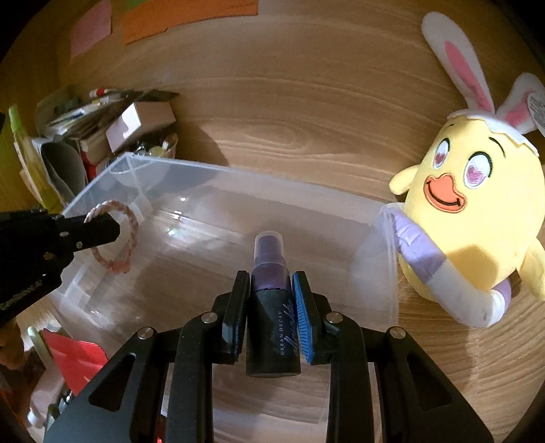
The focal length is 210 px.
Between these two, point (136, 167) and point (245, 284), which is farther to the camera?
point (136, 167)

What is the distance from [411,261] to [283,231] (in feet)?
0.374

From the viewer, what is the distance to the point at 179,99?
228 mm

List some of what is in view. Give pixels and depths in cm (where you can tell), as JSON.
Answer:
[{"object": "orange paper note", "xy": [190, 17]}, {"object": "lilac collar", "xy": [419, 247], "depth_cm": 11.6}]

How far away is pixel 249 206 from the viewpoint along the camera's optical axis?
0.182 meters

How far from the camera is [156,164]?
0.174 m

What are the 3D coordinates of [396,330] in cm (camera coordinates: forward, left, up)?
(6.5, -5.2, -4.2)

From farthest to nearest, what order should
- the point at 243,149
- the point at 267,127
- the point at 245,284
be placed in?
the point at 243,149
the point at 267,127
the point at 245,284

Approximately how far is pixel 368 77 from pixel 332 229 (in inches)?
6.44

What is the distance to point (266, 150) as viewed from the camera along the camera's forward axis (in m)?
0.257

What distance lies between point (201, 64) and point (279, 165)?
17.0cm

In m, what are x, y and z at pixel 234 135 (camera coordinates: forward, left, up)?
(0.253, 0.044, 0.118)

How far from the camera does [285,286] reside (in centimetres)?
10.6

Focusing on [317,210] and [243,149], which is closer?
[317,210]

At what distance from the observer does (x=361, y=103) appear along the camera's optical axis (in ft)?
0.598

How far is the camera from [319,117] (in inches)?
8.24

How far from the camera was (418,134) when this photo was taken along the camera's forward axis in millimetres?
179

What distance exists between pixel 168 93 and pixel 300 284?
0.274 meters
